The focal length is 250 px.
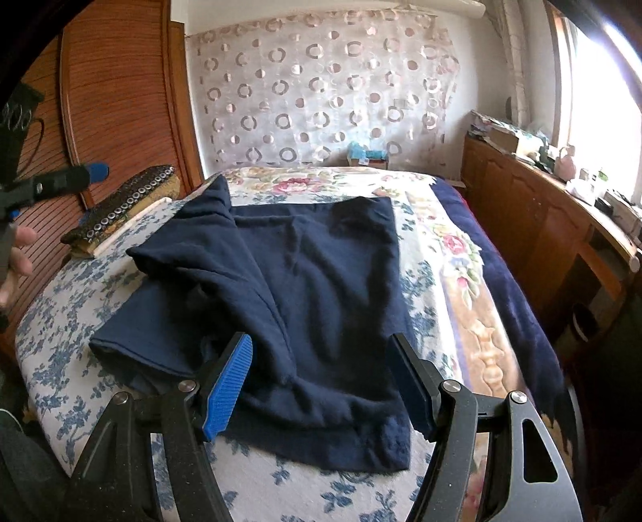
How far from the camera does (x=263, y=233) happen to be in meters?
0.321

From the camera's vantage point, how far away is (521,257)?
1.104 meters

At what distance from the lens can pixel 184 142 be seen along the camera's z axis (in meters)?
1.206

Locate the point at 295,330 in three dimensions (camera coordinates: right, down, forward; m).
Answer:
(-0.017, 0.042, 0.203)

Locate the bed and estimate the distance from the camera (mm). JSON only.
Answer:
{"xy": [281, 482], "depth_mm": 119}

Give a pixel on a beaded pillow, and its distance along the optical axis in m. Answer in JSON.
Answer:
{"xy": [124, 209], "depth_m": 0.400}

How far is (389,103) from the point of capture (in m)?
1.628

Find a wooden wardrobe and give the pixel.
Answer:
[120, 100]

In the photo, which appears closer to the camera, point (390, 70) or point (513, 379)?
point (513, 379)

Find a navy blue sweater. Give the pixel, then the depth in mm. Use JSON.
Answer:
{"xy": [321, 281], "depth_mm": 242}

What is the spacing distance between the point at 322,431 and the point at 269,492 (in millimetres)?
54

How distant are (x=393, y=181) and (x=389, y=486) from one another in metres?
1.372

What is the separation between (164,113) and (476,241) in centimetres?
160.2

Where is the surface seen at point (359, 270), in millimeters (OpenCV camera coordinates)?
(41, -8, 248)

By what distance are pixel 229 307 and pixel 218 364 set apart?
94 millimetres

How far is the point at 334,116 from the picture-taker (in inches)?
70.12

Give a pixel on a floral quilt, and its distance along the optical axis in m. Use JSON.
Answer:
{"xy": [454, 241], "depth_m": 0.812}

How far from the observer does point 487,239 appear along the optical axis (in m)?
0.835

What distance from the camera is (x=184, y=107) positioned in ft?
5.519

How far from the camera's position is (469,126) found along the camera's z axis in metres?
1.567

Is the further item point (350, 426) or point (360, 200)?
point (360, 200)

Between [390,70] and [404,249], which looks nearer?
[404,249]
